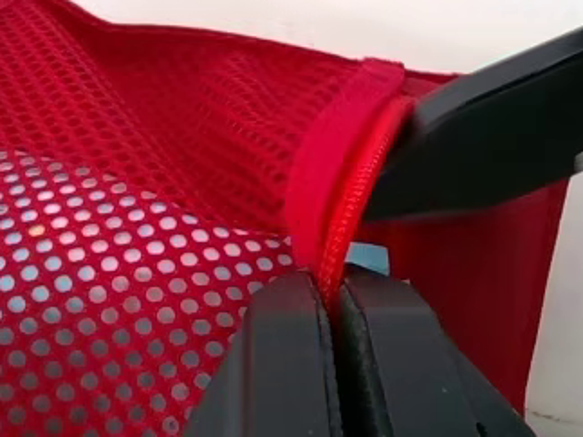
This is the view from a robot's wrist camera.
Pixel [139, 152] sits 14.1 centimeters from the camera.
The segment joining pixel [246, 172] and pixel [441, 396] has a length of 7.8 centimeters.
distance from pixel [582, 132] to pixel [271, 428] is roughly 10.0 centimeters
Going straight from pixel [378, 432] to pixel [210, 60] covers 13.6 centimeters.
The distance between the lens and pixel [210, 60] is 18.2 centimeters.
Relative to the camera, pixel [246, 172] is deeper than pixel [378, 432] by 7.3 centimeters.
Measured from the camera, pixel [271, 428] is 6.1 centimeters away.
